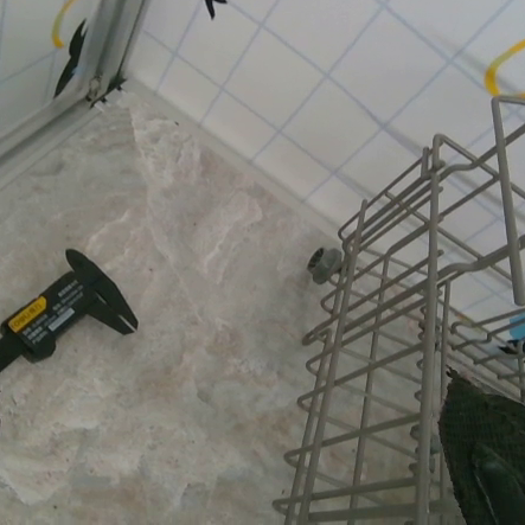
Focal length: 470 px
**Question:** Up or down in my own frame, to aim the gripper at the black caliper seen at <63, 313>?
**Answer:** down

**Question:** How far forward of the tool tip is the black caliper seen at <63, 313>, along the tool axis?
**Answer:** approximately 179 mm

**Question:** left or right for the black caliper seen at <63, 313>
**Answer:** left

